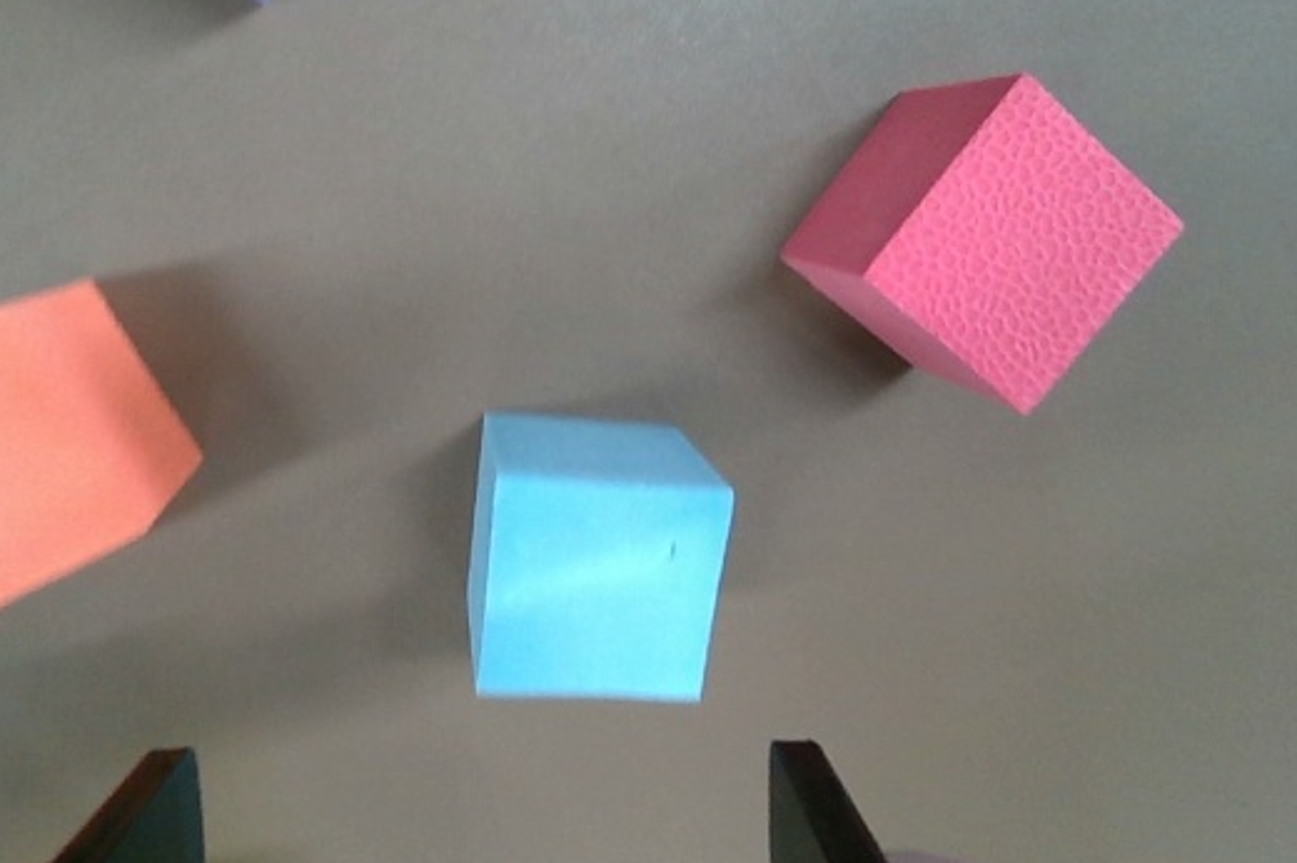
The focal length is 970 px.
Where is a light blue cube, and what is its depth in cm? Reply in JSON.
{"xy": [602, 525], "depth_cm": 24.3}
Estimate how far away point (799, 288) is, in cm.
29.3
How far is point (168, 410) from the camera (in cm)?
27.9
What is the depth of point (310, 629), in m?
0.303
